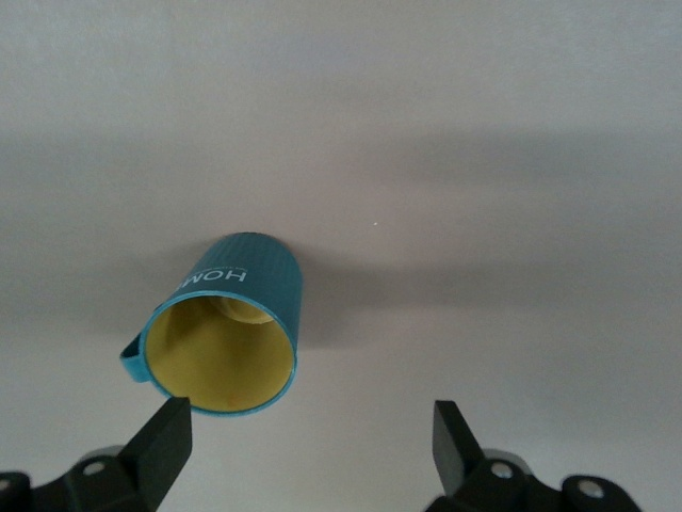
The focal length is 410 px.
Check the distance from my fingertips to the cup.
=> 142 millimetres
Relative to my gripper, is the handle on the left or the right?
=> Left
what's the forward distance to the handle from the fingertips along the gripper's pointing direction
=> 78 millimetres
